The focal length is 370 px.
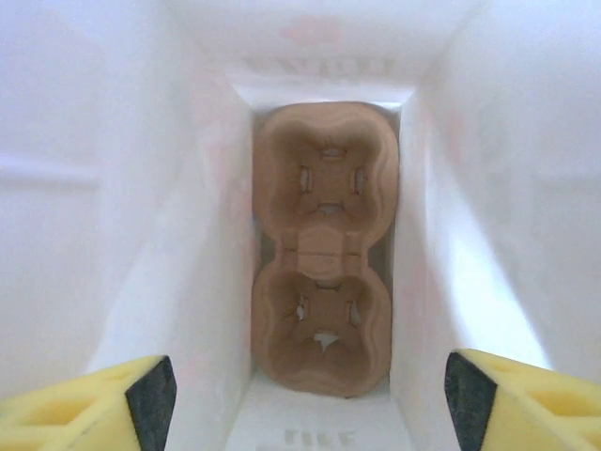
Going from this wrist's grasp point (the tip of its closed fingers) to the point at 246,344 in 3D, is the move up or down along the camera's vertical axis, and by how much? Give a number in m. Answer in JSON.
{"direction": "down", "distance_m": 0.050}

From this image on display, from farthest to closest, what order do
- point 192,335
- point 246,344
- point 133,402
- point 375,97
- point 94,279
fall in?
point 246,344 → point 375,97 → point 192,335 → point 94,279 → point 133,402

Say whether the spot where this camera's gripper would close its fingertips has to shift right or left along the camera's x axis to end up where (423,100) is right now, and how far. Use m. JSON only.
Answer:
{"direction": "right", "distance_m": 0.065}

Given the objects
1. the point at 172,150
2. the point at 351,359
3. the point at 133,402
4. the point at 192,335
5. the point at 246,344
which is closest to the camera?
the point at 133,402

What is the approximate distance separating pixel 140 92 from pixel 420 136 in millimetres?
149

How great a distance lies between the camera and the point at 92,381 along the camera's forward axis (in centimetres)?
7.6

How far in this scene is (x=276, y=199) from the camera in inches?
11.07

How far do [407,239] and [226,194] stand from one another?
0.377 ft

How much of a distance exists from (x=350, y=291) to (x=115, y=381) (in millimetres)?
244

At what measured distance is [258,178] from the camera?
27.0 centimetres

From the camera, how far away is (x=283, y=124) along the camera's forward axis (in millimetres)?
260

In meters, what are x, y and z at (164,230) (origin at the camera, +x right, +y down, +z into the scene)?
(-0.054, 0.002, 0.143)

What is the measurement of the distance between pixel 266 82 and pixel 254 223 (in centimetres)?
10.6

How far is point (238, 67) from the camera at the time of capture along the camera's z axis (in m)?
0.196

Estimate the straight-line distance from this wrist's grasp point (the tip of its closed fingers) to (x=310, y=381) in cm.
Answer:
19.9

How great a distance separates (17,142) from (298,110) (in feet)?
0.642

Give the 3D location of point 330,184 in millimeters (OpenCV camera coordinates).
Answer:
(23, -35, 309)

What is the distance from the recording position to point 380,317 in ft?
0.865

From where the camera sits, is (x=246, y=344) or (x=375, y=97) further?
(x=246, y=344)

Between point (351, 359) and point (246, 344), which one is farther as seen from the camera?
point (351, 359)

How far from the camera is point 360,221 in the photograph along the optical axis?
0.279m

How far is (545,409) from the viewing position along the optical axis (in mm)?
62

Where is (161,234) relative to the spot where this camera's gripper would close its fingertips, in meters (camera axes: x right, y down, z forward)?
(-0.056, -0.033, 0.048)

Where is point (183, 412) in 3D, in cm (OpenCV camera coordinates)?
(-5.4, 8.4, 16.3)

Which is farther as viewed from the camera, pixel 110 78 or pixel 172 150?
pixel 172 150

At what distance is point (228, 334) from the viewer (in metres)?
0.223

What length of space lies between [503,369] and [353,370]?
8.45 inches
